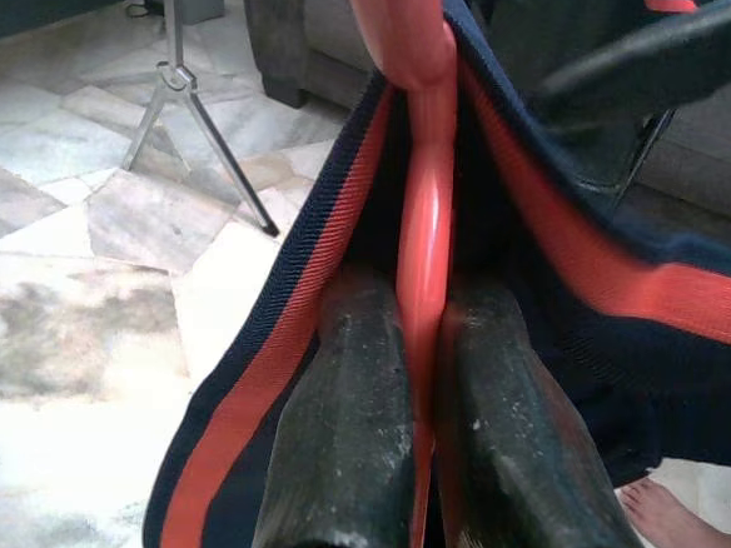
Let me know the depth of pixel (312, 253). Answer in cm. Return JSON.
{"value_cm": 8.4}
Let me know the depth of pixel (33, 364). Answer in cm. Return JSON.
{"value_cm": 79.5}
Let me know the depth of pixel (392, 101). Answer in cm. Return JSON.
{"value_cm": 8.1}
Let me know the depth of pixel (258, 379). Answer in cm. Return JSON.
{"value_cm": 9.7}
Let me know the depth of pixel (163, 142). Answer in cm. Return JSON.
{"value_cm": 120.7}
